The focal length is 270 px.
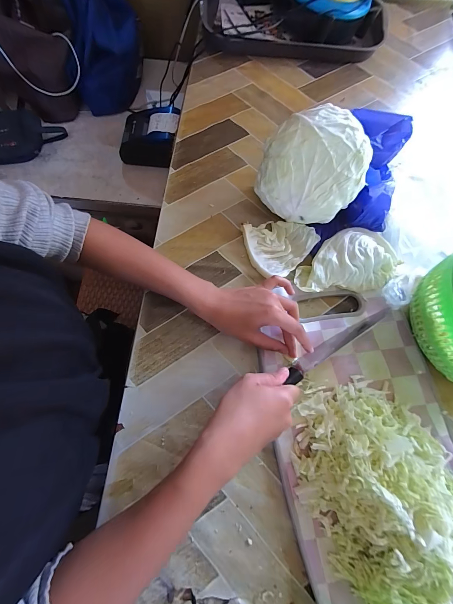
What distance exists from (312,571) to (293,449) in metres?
0.109

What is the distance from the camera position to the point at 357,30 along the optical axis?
53.3 cm

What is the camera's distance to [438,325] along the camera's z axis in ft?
1.148

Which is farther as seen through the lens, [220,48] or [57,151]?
[57,151]

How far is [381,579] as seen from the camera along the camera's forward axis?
31.6 cm

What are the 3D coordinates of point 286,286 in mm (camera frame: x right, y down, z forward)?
(75, -27, 376)

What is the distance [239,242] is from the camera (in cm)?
41.7

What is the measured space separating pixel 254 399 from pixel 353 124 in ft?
1.173

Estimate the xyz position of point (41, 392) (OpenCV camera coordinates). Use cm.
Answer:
(-14.6, 6.7, 20.2)

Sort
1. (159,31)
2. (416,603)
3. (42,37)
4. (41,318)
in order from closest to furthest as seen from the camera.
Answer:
(41,318)
(416,603)
(42,37)
(159,31)

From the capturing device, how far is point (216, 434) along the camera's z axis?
0.899 feet

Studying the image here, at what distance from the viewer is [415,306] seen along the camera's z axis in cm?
38.5

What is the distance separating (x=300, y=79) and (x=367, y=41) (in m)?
0.190

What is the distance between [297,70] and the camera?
51.6cm

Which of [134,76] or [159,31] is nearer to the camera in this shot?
[134,76]

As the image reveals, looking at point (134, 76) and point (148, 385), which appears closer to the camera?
point (148, 385)

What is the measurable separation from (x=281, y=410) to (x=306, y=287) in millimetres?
170

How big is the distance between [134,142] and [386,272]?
0.566 metres

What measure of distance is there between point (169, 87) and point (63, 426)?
0.818 m

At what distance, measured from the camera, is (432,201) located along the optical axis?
1.468ft

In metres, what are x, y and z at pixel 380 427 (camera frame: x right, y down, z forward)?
(0.164, 0.132, 0.345)

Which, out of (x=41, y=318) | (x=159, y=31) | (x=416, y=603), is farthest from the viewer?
(x=159, y=31)

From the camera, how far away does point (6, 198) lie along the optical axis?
0.220 metres
